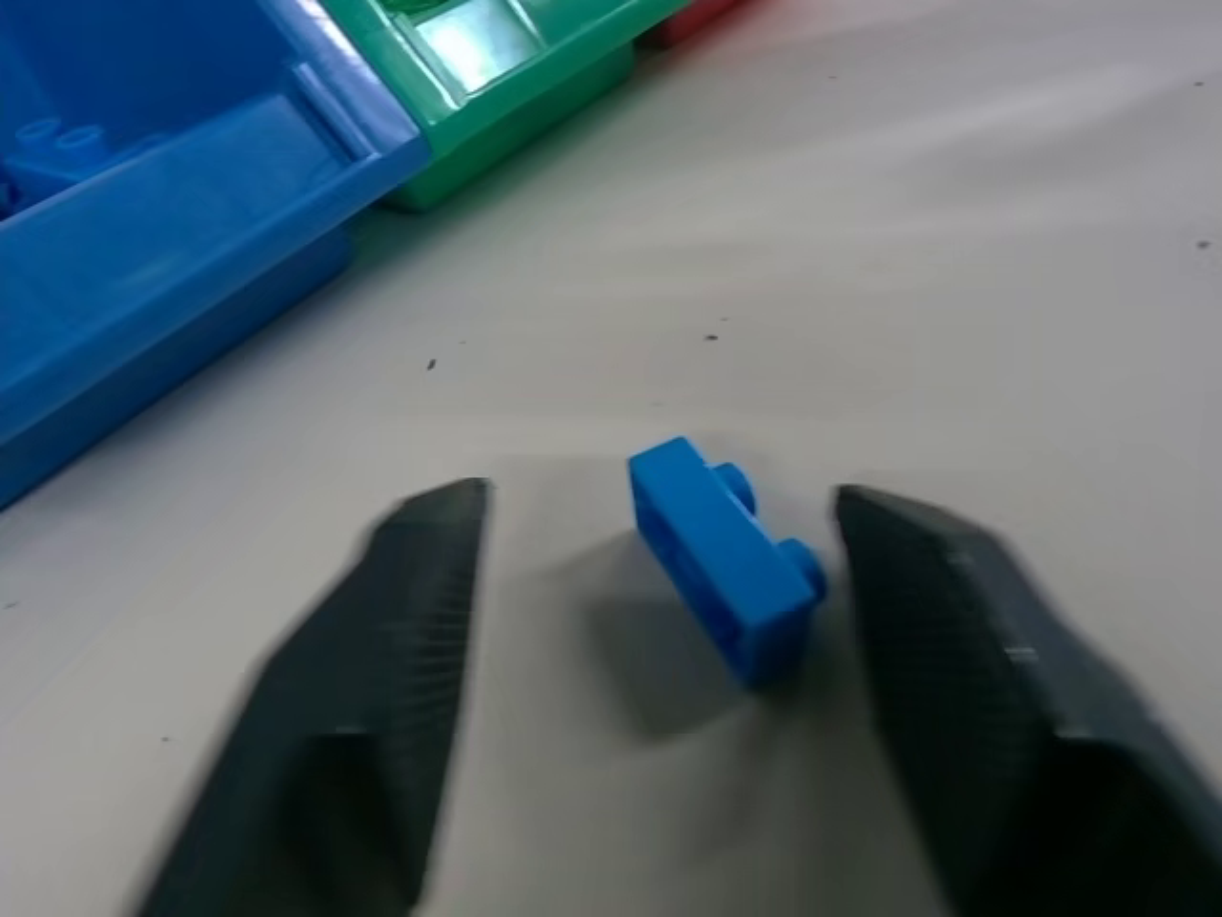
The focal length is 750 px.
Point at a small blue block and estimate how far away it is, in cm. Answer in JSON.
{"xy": [726, 562], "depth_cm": 9.4}
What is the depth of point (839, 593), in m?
0.10
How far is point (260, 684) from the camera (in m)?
0.07
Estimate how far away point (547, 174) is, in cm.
20.9
